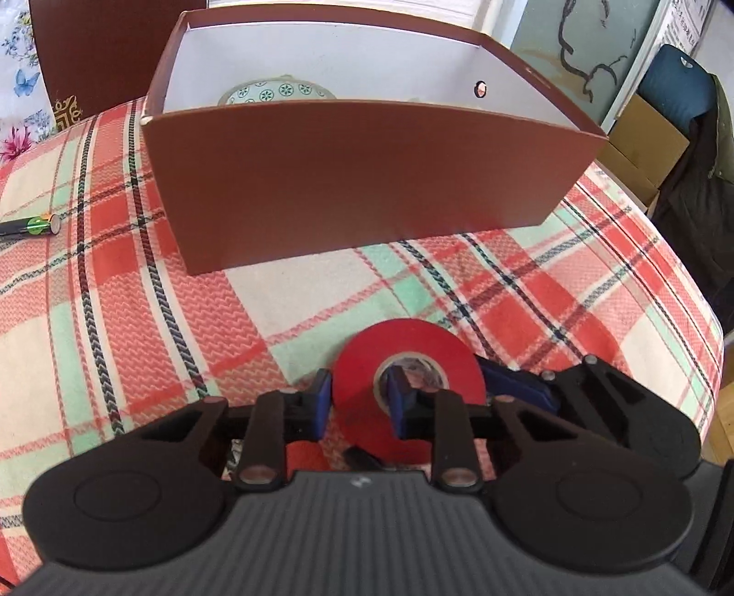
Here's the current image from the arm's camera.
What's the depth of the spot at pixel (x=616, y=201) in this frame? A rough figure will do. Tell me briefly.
It's about 322 millimeters away.
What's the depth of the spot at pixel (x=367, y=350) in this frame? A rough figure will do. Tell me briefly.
Approximately 161 millimeters.
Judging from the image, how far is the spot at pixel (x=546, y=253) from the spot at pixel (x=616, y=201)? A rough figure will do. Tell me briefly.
My estimate is 196 millimeters.
